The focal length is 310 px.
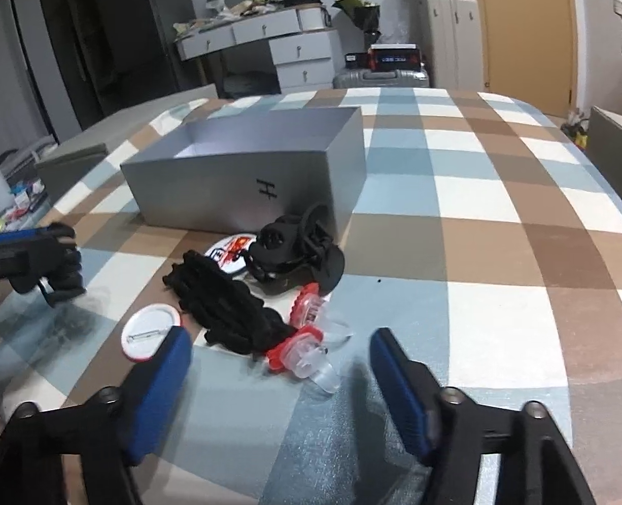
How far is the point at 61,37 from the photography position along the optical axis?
153.5 centimetres

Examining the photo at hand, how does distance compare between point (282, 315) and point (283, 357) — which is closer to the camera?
point (283, 357)

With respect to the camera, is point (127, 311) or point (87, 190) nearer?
point (127, 311)

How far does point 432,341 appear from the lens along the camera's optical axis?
0.136 metres

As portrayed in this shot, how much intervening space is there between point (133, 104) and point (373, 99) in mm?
2190

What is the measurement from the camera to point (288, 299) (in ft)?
0.559

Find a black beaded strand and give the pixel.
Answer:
(234,308)

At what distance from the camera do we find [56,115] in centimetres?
207.1

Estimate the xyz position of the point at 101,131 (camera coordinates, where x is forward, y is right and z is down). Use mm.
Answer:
(560, -475, -281)

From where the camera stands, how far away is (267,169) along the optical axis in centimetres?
17.8

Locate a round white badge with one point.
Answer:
(151,333)

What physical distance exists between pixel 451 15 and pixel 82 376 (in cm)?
178.5

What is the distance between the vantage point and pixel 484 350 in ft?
0.415

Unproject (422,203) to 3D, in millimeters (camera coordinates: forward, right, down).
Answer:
(224, 85, -37)

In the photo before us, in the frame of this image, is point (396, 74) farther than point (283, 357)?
Yes

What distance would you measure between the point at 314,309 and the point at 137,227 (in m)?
0.209

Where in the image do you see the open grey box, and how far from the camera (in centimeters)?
(254, 181), 18.7 centimeters

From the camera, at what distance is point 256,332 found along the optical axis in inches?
5.17

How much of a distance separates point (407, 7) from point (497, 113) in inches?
70.55

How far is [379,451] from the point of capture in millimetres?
102
